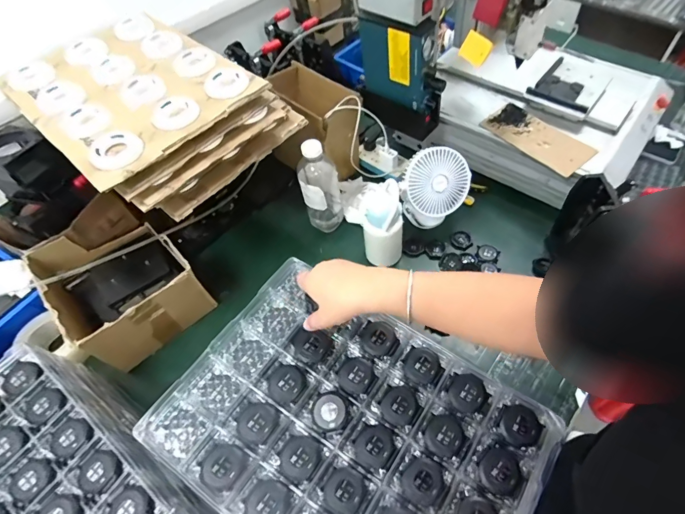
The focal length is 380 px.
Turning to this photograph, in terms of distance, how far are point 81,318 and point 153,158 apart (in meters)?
0.377

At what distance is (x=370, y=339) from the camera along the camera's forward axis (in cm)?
53.5

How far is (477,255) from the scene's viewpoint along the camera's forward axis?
85.3cm

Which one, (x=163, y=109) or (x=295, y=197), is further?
(x=295, y=197)

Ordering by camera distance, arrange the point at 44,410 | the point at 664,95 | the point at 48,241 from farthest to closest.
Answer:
the point at 664,95
the point at 48,241
the point at 44,410

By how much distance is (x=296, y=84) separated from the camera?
3.297 feet

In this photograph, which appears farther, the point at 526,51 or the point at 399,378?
the point at 526,51

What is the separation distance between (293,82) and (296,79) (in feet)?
0.044

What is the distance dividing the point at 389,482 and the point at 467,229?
66.0 centimetres

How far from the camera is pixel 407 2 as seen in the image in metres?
0.674

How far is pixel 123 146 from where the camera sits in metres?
0.641

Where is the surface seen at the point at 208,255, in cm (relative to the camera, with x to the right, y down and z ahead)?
(-30.1, -0.3, 92.0)

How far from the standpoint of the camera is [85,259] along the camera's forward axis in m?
0.880

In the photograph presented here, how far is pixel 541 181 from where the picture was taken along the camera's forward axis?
0.866 meters

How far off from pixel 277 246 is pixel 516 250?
584 mm

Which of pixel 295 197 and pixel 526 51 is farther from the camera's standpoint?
pixel 295 197

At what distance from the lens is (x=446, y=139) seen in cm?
97.8

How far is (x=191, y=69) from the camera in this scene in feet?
2.448

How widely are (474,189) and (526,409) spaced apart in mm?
623

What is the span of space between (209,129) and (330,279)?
1.206ft

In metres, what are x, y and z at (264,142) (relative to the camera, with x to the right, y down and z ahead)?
(-0.146, -0.222, 0.767)

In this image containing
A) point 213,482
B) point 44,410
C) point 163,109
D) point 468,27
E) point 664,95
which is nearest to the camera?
point 213,482

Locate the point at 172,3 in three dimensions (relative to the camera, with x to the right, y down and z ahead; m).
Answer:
(-0.581, -0.882, 1.417)
